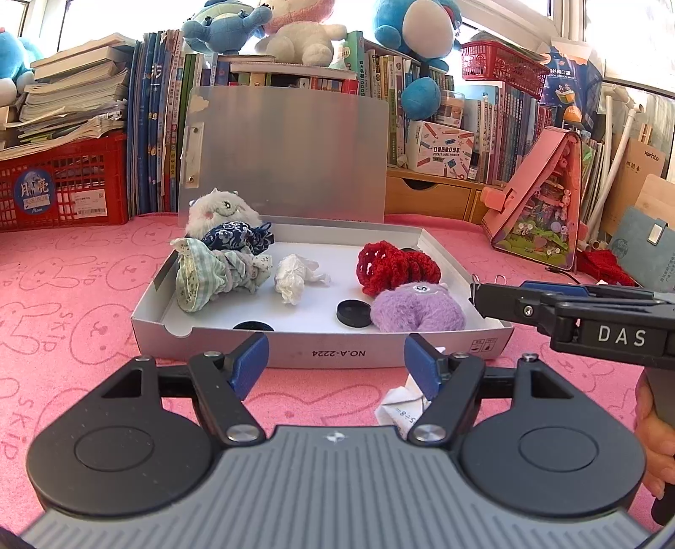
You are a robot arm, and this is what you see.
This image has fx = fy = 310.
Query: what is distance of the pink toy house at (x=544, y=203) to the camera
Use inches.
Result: 18.2
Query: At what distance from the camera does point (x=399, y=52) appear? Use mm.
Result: 490
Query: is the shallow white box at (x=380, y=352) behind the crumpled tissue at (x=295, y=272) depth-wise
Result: No
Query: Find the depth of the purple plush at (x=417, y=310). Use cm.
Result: 25.2
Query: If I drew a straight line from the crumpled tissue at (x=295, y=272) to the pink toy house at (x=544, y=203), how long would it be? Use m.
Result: 0.451
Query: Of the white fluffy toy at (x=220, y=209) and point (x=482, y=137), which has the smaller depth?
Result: white fluffy toy at (x=220, y=209)
